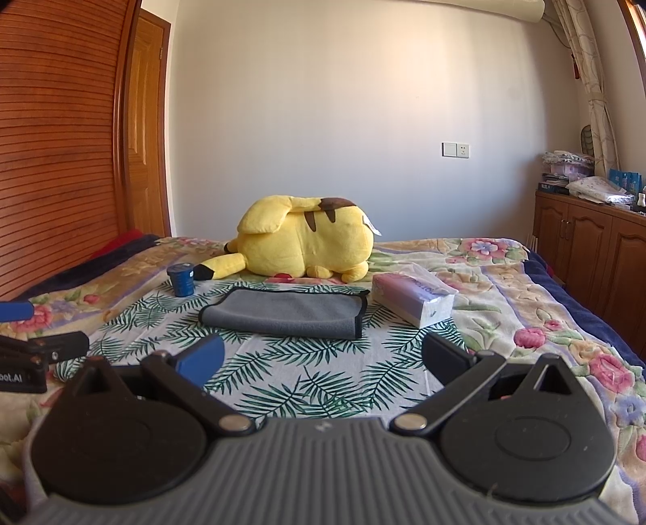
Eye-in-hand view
(1) What is the depth value of the surface at 456,36? Roughly is fine.
Solution: About 1.3 m.
(2) Give me the range from the camera to the surface at 381,159. Roughly is fine.
Solution: About 1.6 m.
(3) what is distance of the surface at 236,197 to the camera
Roughly is fine.
Solution: About 1.9 m.
(4) How far is the surface at 378,99 from where the picture was taken? Roughly is fine.
Solution: About 1.5 m.
(5) The surface at 344,194 is how far from the camera? Roughly is fine.
Solution: About 1.7 m.
(6) What is the depth value of the surface at 437,106? Roughly is fine.
Solution: About 1.5 m.
(7) Next, the distance between the surface at 236,197 and the surface at 344,194. Roughly is fine.
Solution: About 0.7 m.
(8) What is the direct line distance between the surface at 522,485 and the surface at 437,106? Roughly is fine.
Solution: About 1.9 m.
